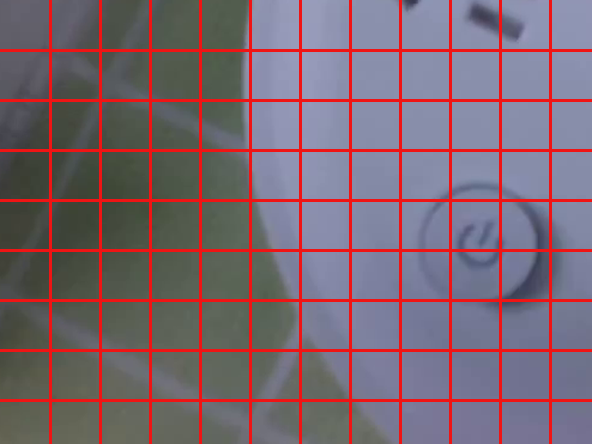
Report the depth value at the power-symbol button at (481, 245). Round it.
15 cm.

